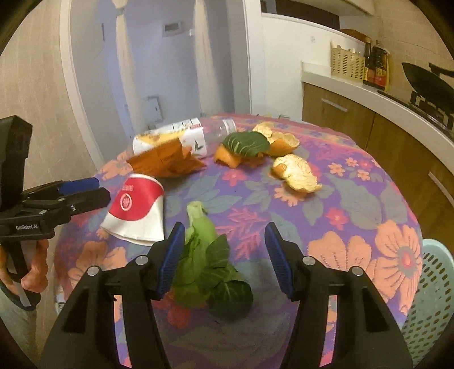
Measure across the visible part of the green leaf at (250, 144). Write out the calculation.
True size: about 6.6 cm
Edges: (223, 144), (269, 144)
Size in pixels = 269 - 223 = 46 px
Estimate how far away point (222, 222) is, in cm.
18.4
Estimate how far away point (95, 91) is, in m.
0.616
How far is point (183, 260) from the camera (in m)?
0.128
